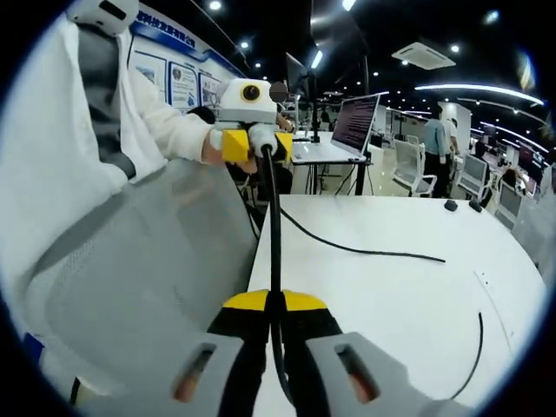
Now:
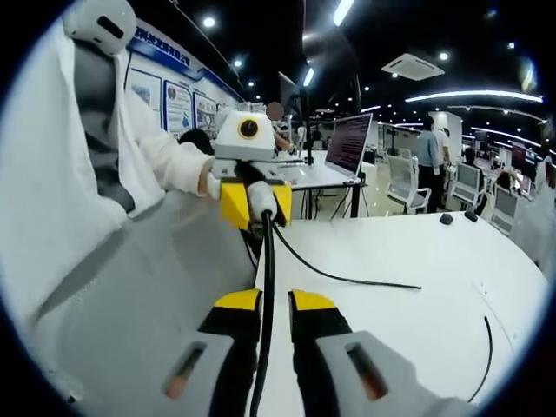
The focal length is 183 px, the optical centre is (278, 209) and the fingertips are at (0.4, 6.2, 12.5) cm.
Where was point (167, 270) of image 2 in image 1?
[167, 236]
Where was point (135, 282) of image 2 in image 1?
[134, 247]
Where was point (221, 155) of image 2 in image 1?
[224, 118]
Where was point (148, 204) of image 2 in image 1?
[150, 171]
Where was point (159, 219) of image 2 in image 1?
[161, 185]
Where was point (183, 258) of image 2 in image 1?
[184, 225]
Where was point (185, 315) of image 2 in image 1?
[184, 285]
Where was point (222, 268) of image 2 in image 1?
[225, 238]
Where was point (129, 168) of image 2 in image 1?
[130, 137]
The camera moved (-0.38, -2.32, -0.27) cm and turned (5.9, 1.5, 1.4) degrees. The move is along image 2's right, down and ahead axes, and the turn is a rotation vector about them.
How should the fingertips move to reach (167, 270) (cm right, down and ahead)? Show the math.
Same point in image 1: (167, 236)
Lens distortion: too large to triangulate
Depth by eye ≈ 21.6 cm
Right of the camera ≈ -15.9 cm
Down from the camera ≈ 8.7 cm
Offset = (right, down, depth) - fingertips = (-15.9, 8.7, 21.6) - (0.4, 6.2, 12.5) = (-16.3, 2.5, 9.1) cm
Between the fingers? no
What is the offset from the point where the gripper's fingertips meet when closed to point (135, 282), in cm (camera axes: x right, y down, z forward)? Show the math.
Same point in image 1: (134, 247)
Lens distortion: too large to triangulate
Depth by eye ≈ 15.8 cm
Right of the camera ≈ -17.2 cm
Down from the camera ≈ 8.9 cm
Offset = (right, down, depth) - fingertips = (-17.2, 8.9, 15.8) - (0.4, 6.2, 12.5) = (-17.6, 2.7, 3.3) cm
Between the fingers? no
